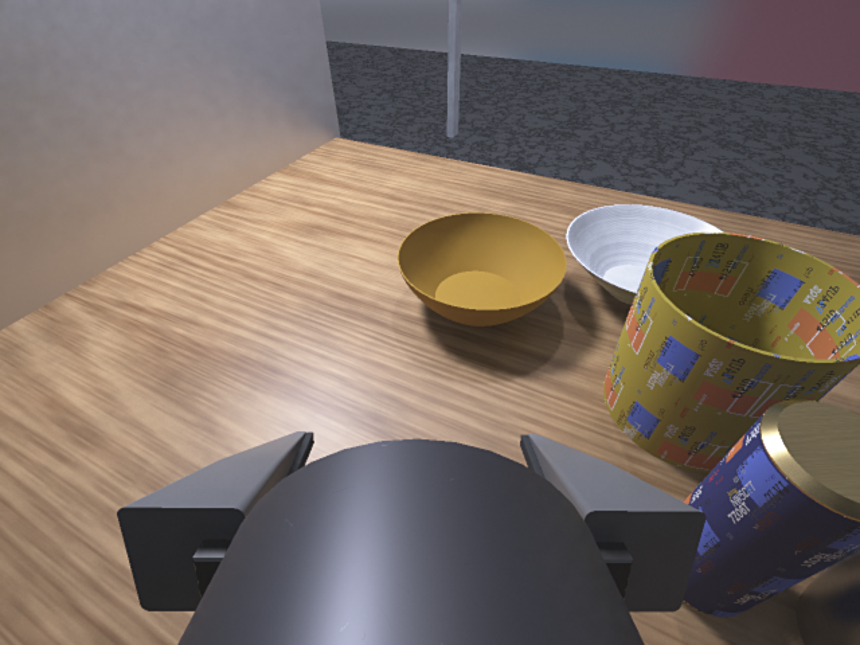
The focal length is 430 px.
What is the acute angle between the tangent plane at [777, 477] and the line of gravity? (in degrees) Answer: 1
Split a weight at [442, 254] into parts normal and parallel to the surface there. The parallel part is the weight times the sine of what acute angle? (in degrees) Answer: 51
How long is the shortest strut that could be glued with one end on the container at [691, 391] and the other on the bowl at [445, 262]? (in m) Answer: 0.063
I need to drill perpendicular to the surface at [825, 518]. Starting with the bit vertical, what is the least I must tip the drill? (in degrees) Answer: 90
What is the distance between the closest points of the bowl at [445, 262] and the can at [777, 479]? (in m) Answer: 0.169
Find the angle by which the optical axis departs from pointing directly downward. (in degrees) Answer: 47
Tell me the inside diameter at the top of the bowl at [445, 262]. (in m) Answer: 0.155
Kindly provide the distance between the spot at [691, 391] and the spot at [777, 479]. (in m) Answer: 0.096
